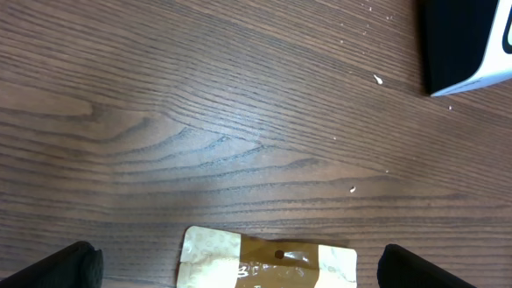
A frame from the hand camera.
How far ahead along the tool axis is the packet from the TCP? I need it in inches. Number only. 3.3
Looking at the image, does the packet sit to the right of the end effector? Yes.
